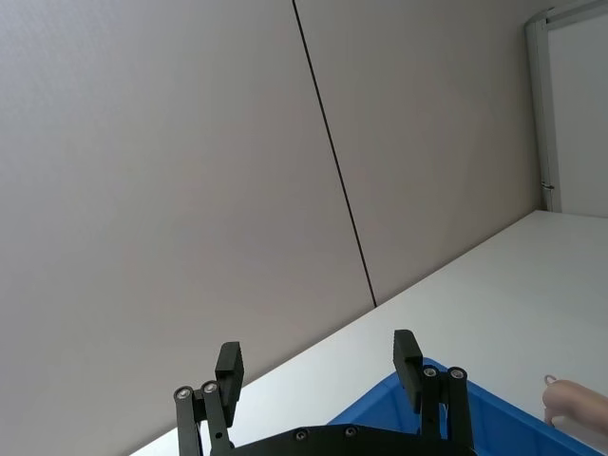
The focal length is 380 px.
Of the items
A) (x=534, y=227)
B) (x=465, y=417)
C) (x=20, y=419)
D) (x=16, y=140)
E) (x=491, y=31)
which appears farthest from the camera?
(x=534, y=227)

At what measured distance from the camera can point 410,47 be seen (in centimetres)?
56.0

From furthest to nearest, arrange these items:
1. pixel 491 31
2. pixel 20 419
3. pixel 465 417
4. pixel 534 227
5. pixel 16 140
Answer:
pixel 534 227, pixel 491 31, pixel 20 419, pixel 16 140, pixel 465 417

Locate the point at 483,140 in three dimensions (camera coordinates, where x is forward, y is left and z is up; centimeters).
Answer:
(65.8, -31.4, 14.6)

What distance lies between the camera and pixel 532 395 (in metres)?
0.375

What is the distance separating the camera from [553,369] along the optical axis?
15.66 inches

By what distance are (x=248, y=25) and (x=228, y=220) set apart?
0.793 ft

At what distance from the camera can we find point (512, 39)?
0.648m

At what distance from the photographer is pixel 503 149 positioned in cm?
68.5

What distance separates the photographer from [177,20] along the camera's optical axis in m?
0.419

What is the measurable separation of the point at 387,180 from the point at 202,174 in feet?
0.924

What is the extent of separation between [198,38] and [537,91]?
1.948 ft

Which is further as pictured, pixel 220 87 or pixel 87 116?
pixel 220 87

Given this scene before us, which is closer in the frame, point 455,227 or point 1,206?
point 1,206

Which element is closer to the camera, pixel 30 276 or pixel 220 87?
pixel 30 276

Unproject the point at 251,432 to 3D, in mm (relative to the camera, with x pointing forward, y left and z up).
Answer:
(424, 62, -240)

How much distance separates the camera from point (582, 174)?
65.4 cm

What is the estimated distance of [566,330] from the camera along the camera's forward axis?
443mm

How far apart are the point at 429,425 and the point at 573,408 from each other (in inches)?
10.15

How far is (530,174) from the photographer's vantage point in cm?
73.0

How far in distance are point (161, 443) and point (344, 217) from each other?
0.374 m

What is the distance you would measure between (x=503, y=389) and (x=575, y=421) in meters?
0.081

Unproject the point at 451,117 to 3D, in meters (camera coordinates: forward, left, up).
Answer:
(0.617, -0.242, 0.174)
